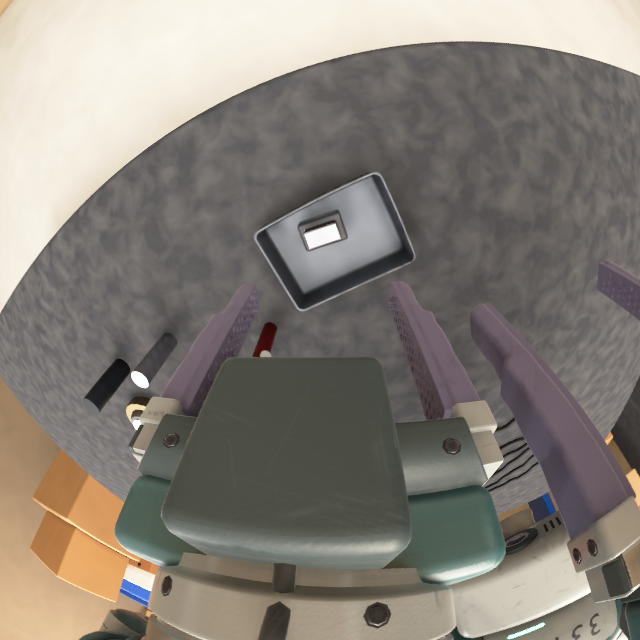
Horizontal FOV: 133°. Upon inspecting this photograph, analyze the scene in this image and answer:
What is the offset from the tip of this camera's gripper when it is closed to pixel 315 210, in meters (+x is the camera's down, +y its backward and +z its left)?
(-0.137, -0.198, 0.008)

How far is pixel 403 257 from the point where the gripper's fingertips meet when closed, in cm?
24.0

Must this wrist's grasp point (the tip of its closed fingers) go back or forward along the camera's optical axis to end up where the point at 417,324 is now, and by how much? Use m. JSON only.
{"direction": "back", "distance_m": 0.049}

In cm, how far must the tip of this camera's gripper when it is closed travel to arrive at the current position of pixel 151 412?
11.8

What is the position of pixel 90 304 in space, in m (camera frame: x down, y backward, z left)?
(-0.034, -0.453, 0.496)

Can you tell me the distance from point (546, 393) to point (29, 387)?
4.582ft

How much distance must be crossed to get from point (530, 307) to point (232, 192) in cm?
56.5

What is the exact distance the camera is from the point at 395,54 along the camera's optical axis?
24.6 centimetres

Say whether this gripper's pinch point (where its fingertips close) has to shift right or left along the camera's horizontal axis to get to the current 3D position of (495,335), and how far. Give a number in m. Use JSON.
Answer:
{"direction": "right", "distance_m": 0.065}

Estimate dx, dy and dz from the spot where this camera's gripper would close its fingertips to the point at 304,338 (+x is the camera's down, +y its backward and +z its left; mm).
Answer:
(47, -308, 29)

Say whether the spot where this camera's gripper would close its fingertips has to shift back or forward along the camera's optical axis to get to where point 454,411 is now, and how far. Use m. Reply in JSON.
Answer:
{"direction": "back", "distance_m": 0.093}

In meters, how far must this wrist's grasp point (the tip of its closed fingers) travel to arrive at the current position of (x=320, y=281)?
0.255

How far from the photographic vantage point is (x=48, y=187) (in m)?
0.925

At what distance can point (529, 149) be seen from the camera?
11.50 inches

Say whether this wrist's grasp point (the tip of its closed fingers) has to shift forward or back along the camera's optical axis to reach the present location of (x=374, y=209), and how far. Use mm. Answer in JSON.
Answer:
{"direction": "forward", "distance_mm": 194}

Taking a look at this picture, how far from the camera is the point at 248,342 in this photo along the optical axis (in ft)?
1.587

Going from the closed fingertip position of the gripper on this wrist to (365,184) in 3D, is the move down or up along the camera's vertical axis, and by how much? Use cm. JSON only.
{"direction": "up", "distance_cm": 17.1}

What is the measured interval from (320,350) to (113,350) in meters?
0.477

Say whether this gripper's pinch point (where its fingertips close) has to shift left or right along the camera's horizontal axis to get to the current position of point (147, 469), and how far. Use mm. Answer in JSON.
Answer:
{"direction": "left", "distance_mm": 42}

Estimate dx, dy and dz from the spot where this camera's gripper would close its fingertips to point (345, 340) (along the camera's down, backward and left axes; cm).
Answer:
(5.1, -30.8, -4.2)
